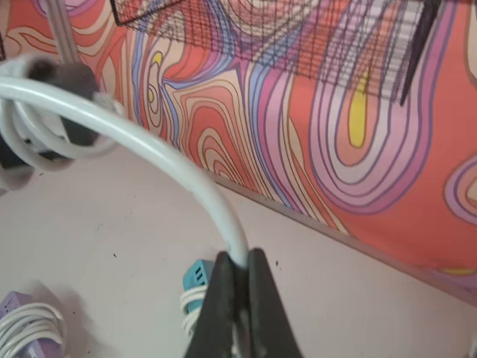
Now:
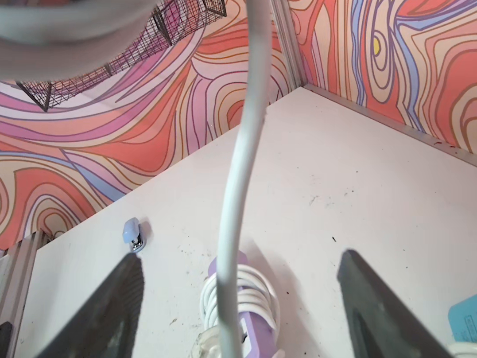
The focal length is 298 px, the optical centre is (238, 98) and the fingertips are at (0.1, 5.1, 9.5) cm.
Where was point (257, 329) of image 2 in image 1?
[45, 349]
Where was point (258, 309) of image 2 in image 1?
[46, 334]
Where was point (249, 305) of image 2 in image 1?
[37, 333]
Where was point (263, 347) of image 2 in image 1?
out of view
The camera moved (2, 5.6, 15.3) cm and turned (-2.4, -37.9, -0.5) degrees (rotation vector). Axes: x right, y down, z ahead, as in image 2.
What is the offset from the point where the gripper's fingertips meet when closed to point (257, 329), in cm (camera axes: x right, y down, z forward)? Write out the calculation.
In image 1: (45, 349)
Lens distortion: small, but non-square pixels can throw off triangulation
Estimated depth ≈ 29.6 cm
Right of the camera ≈ 1.9 cm
Down from the camera ≈ 21.5 cm
Offset = (right, down, depth) - fingertips = (1.9, 21.5, 29.6) - (0.1, 5.1, 9.5) = (1.8, 16.4, 20.1) cm
Is that point where the fingertips would close? no
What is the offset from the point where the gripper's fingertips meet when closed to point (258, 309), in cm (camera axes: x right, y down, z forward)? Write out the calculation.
In image 1: (46, 334)
Lens distortion: small, but non-square pixels can throw off triangulation
Estimated depth ≈ 31.1 cm
Right of the camera ≈ 2.1 cm
Down from the camera ≈ 20.6 cm
Offset = (right, down, depth) - fingertips = (2.1, 20.6, 31.1) - (0.1, 5.1, 9.5) = (2.0, 15.5, 21.6) cm
Is that point where the fingertips would close? no
